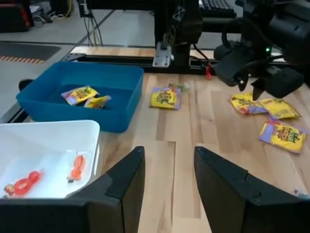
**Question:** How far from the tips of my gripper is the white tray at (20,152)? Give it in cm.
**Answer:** 38.8cm

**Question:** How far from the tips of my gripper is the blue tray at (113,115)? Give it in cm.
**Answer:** 32.4cm

